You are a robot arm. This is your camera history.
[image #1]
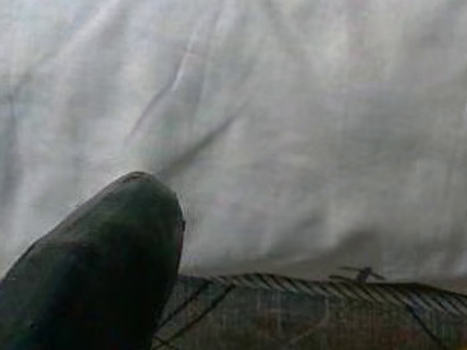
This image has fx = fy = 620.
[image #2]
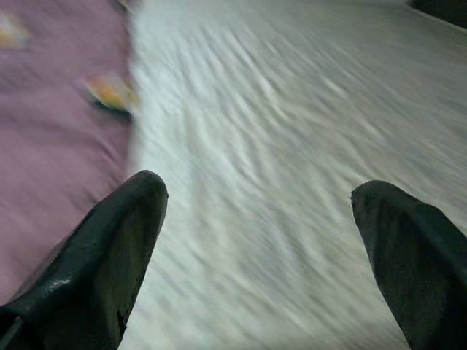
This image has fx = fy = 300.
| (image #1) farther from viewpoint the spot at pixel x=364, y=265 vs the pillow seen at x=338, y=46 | the spot at pixel x=364, y=265 |
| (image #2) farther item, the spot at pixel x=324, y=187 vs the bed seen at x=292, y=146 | the bed seen at x=292, y=146 |
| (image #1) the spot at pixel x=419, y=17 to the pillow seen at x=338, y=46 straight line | 2.6 cm |
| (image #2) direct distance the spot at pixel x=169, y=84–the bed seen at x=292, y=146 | 21.5 cm |
